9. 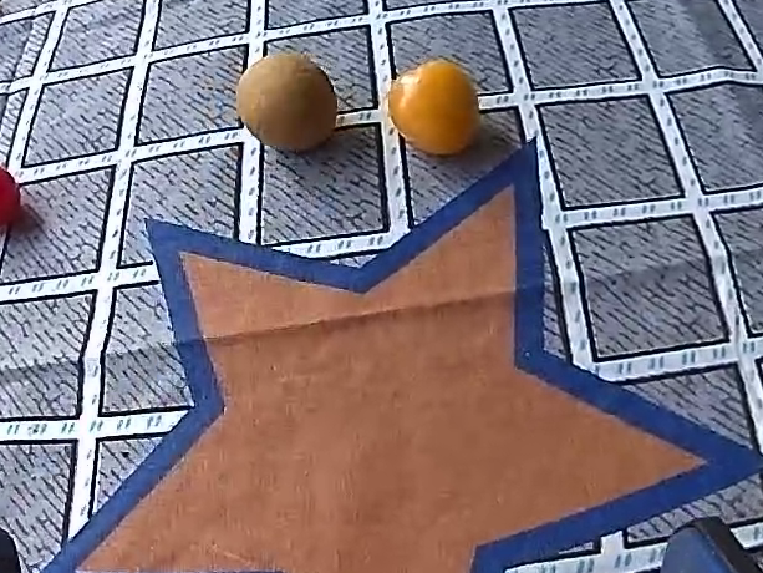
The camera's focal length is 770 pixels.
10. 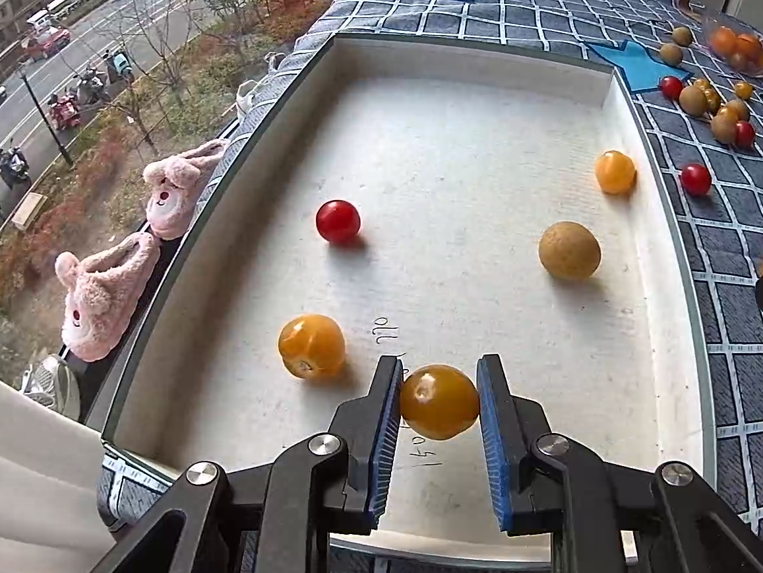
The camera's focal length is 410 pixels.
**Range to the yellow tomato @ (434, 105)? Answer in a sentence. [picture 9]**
It's roughly 19.1 centimeters from the lens.

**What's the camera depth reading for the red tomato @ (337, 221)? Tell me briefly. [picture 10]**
Looks like 17.7 centimeters.

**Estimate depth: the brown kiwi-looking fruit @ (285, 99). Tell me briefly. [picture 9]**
Roughly 19.7 centimeters from the viewpoint.

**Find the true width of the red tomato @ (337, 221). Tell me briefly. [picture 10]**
Around 2.1 centimeters across.

